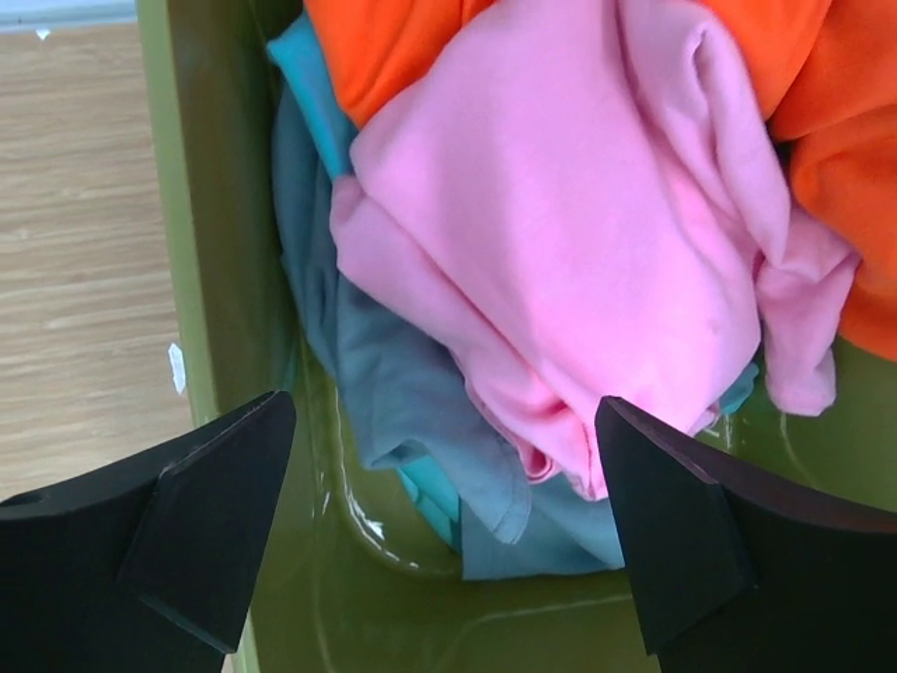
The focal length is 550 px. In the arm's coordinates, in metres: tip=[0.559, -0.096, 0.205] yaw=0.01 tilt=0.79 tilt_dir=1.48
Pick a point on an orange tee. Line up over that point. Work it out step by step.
Orange tee: at (820, 56)
Spot straight below the gripper: (426, 371)
Offset right in the image ≈ 0.121 m
Offset up in the image ≈ 0.105 m
Image right, in the arm's axes = (cos(yaw), sin(yaw)) = (cos(0.01), sin(0.01)) = (1.000, 0.010)
Image up, in the arm's axes = (-sin(yaw), cos(yaw)) = (-0.010, 1.000)
Move = offset right × image right + offset up × image up = 0.121 × (1.000, 0.010) + 0.105 × (-0.010, 1.000) = (0.120, 0.106) m
Goal = tip + move = (0.559, -0.096) + (0.120, 0.106) = (0.679, 0.010) m
Length of the move = √(0.120² + 0.106²) = 0.160 m
Lined up already (within 0.02 m)? 0.160 ≥ 0.02, so no
